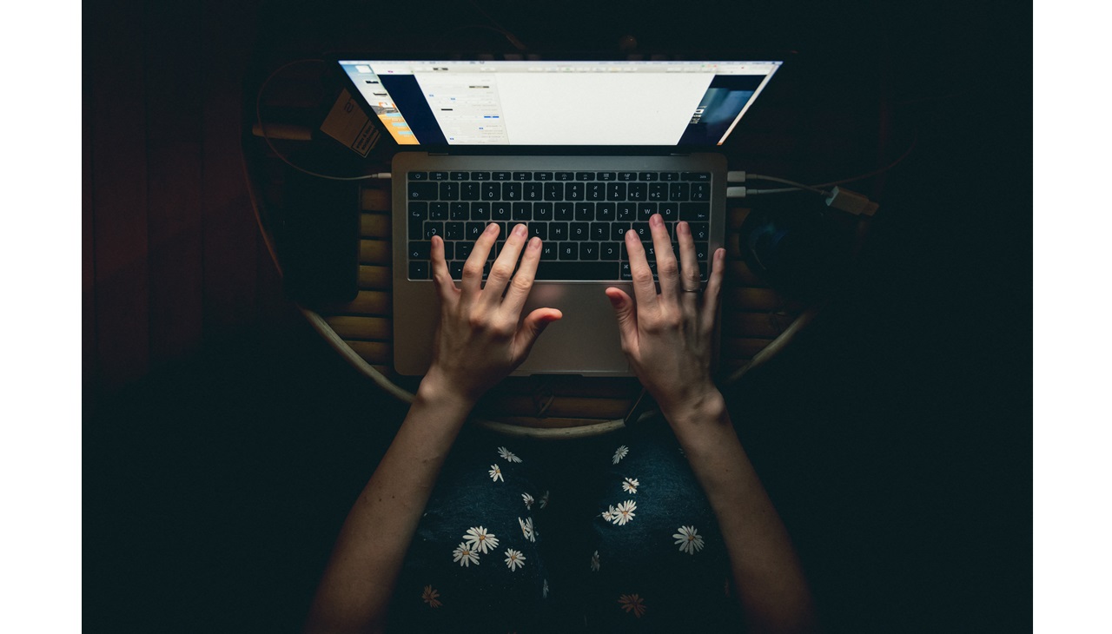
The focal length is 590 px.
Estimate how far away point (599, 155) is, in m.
0.498
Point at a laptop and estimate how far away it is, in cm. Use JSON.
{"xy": [552, 178], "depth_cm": 49.9}
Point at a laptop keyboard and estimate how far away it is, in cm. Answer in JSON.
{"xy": [555, 216], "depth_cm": 50.4}
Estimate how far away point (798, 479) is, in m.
0.672
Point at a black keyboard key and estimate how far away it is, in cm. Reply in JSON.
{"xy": [577, 270], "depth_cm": 50.6}
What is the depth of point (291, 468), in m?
0.658
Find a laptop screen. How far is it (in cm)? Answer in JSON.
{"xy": [559, 100], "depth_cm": 44.7}
